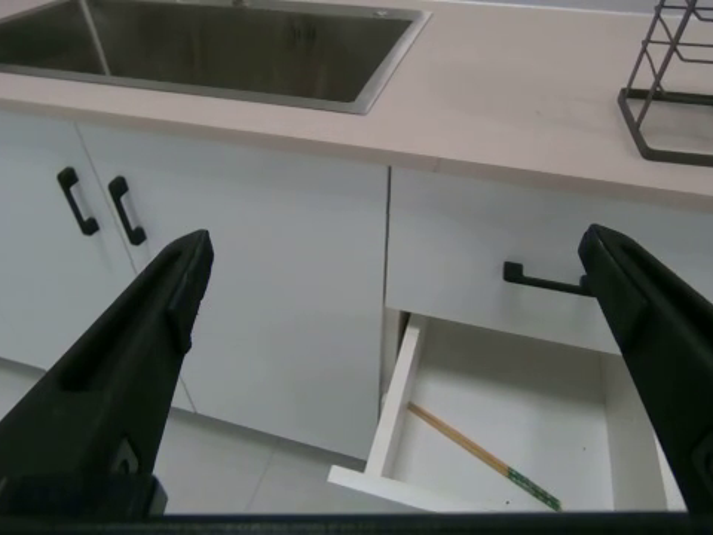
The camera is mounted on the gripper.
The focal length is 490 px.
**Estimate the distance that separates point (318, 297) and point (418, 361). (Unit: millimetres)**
Close to 181 millimetres.

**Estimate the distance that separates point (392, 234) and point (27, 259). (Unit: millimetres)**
Close to 624 millimetres.

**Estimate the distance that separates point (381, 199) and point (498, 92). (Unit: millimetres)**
Close to 211 millimetres.

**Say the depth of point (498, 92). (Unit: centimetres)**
Approximately 59.0 centimetres.

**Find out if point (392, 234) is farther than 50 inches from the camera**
no

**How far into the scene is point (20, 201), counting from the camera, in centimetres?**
Point (20, 201) sits about 70.7 centimetres away.

